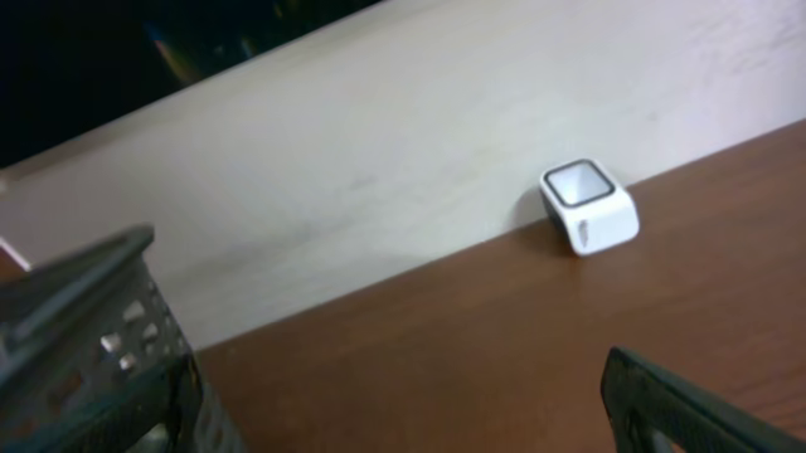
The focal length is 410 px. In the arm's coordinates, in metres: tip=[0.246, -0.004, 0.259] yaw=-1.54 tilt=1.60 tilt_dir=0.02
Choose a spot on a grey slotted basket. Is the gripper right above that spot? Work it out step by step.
Grey slotted basket: at (135, 400)
Going straight down, the gripper lands: below the image
Error right in the image ≈ -0.040 m
Error up in the image ≈ -0.020 m (measured parallel to the ground, though from here the point appears above the landing spot)
Image right, in the arm's axes = (cos(yaw), sin(yaw)) = (cos(-1.54), sin(-1.54)) = (0.031, -1.000)
Image up, in the arm's axes = (-sin(yaw), cos(yaw)) = (1.000, 0.031)
Move = error right × image right + error up × image up = -0.040 × (0.031, -1.000) + (-0.020) × (1.000, 0.031) = (-0.021, 0.039) m
Goal = tip + move = (0.246, -0.004) + (-0.021, 0.039) = (0.225, 0.035) m
Distance to move = √((-0.021)² + 0.039²) = 0.044 m
Lined up (within 0.02 m)? 0.044 ≥ 0.02, so no
